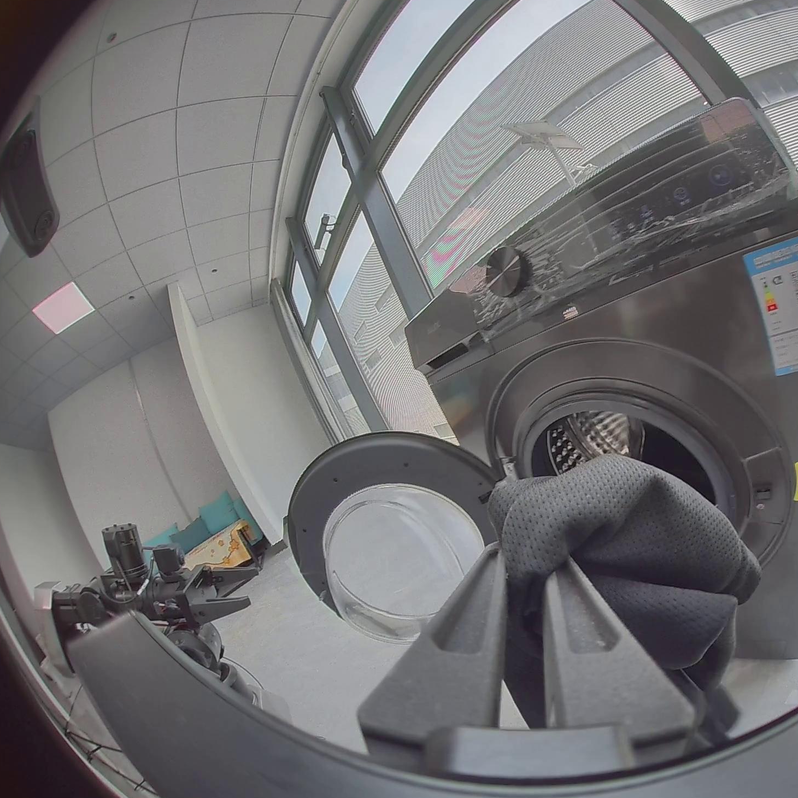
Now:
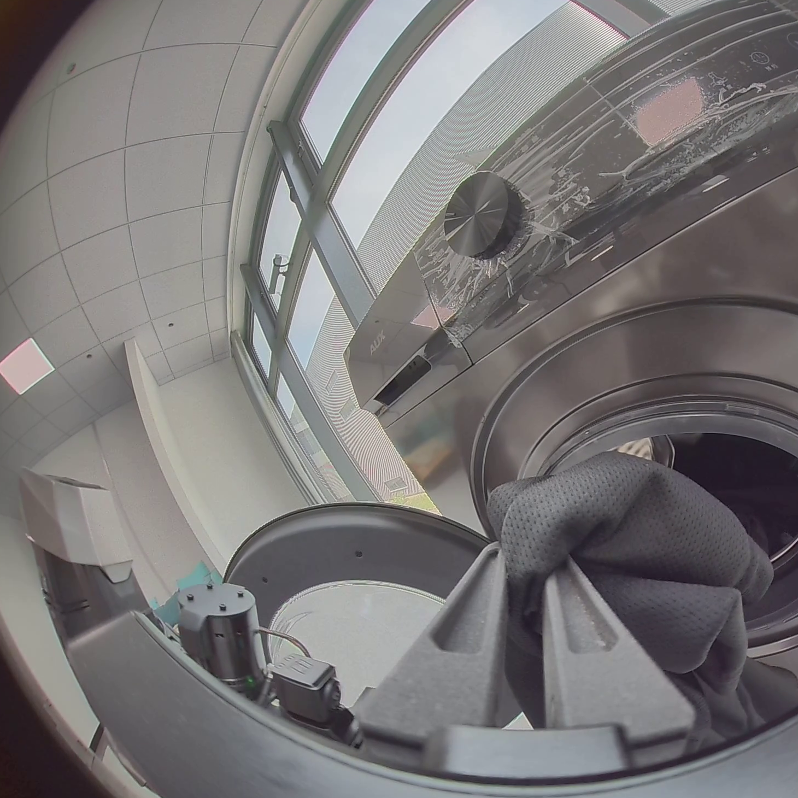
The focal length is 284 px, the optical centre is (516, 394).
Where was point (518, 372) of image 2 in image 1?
[520, 362]
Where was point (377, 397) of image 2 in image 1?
[429, 363]
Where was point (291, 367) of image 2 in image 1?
[328, 317]
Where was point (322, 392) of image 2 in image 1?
[357, 344]
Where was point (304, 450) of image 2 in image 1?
[333, 396]
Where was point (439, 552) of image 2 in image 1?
[460, 471]
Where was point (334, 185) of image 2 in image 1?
[385, 156]
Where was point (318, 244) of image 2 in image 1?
[367, 209]
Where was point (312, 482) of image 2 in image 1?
[337, 423]
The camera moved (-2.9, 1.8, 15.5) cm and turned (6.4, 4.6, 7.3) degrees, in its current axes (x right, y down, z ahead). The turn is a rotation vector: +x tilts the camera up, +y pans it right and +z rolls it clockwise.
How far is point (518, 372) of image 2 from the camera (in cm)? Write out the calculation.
Match in image 1: (520, 362)
Lens distortion: small
Corrected for the turn = (520, 362) rotated by (-6.4, -4.6, -7.3) degrees = (495, 395)
Disparity in x = 495 - 518 = -23 px
Pixels from centre = 495 - 516 = -21 px
Depth = (focal length * move right - pixels from centre * move ahead) / disparity = (284 * (-2.9) - (-21) * 15.5) / (-23) = (-823.6 - (-325.5)) / (-23) = -498.1 / (-23) = 21.7 cm
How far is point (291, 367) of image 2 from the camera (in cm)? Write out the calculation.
Match in image 1: (328, 317)
Lens distortion: too large to triangulate
Estimated depth: about 209.7 cm
